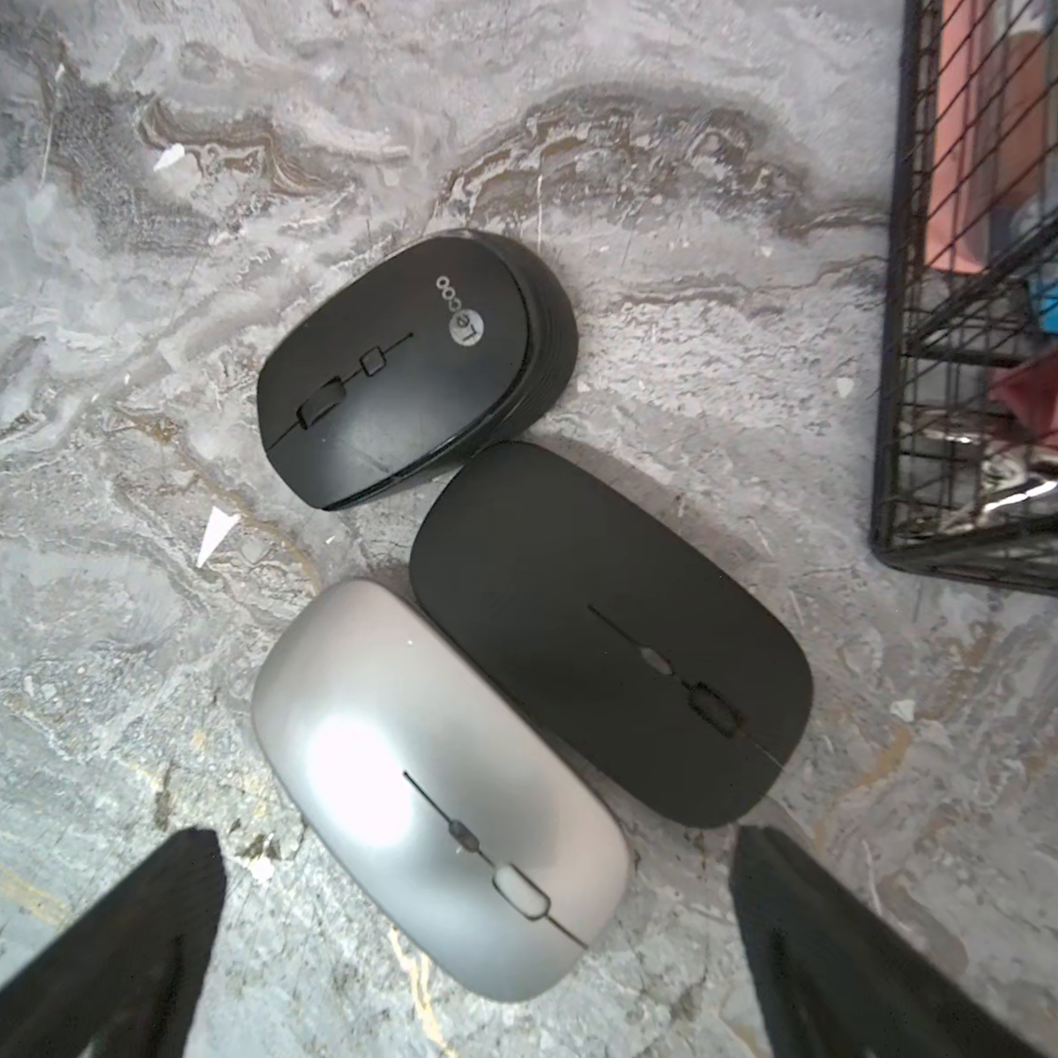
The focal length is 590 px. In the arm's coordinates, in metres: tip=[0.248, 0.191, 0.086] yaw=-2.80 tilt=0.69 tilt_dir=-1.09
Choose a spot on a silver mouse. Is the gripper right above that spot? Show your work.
Silver mouse: pixel (439, 787)
Where the gripper would land: (510, 789)
Gap right in the picture: about -0.017 m
Gap up in the picture: about 0.001 m
Picture right, in the arm's axes = (cos(yaw), sin(yaw)) = (cos(-2.80), sin(-2.80)) = (-0.942, -0.335)
Picture up, in the arm's axes = (-sin(yaw), cos(yaw)) = (0.335, -0.942)
Move = gap right * picture right + gap up * picture up = -0.017 * (-0.942, -0.335) + 0.001 * (0.335, -0.942) = (0.016, 0.005) m
Target = tip + move = (0.248, 0.191) + (0.016, 0.005) = (0.264, 0.196) m
Length of the move = sqrt(0.016^2 + 0.005^2) = 0.017 m
Lined up (within 0.02 m)? 0.017 < 0.02, so yes
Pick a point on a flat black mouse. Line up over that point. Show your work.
Flat black mouse: pixel (614, 631)
Where the gripper would land: (510, 789)
Gap right in the picture: about 0.027 m
Gap up in the picture: about 0.036 m
Picture right, in the arm's axes = (cos(yaw), sin(yaw)) = (cos(-2.80), sin(-2.80)) = (-0.942, -0.335)
Picture up, in the arm's axes = (-sin(yaw), cos(yaw)) = (0.335, -0.942)
Move = gap right * picture right + gap up * picture up = 0.027 * (-0.942, -0.335) + 0.036 * (0.335, -0.942) = (-0.013, -0.043) m
Target = tip + move = (0.248, 0.191) + (-0.013, -0.043) = (0.235, 0.148) m
Length of the move = sqrt((-0.013)^2 + (-0.043)^2) = 0.045 m
Lined up to begin with (within 0.02 m)? 0.045 >= 0.02, so no
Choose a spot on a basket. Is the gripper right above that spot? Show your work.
Basket: pixel (1043, 571)
Where the gripper would land: (510, 789)
Gap right in the picture: about 0.144 m
Gap up in the picture: about 0.052 m
Picture right, in the arm's axes = (cos(yaw), sin(yaw)) = (cos(-2.80), sin(-2.80)) = (-0.942, -0.335)
Picture up, in the arm's axes = (-sin(yaw), cos(yaw)) = (0.335, -0.942)
Move = gap right * picture right + gap up * picture up = 0.144 * (-0.942, -0.335) + 0.052 * (0.335, -0.942) = (-0.118, -0.097) m
Target = tip + move = (0.248, 0.191) + (-0.118, -0.097) = (0.130, 0.094) m
Length of the move = sqrt((-0.118)^2 + (-0.097)^2) = 0.153 m
Lined up (within 0.02 m)? 0.153 >= 0.02, so no
